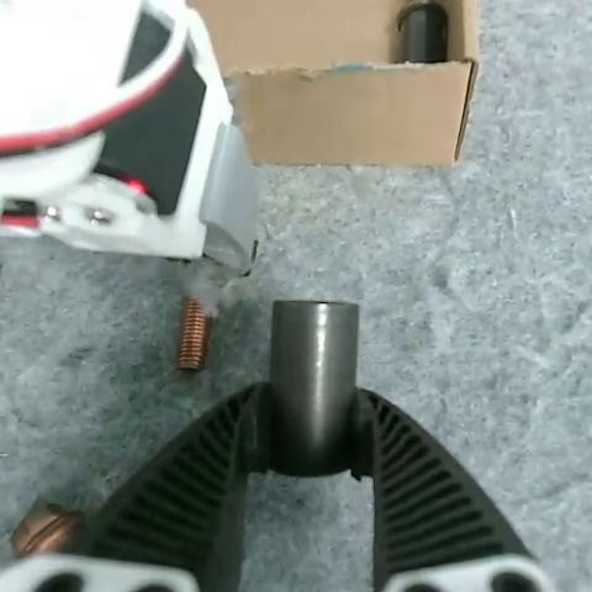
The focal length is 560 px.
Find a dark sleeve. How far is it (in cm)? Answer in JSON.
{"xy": [315, 359], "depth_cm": 10.6}
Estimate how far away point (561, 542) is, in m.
0.159
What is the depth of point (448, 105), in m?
0.192
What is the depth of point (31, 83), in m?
0.094
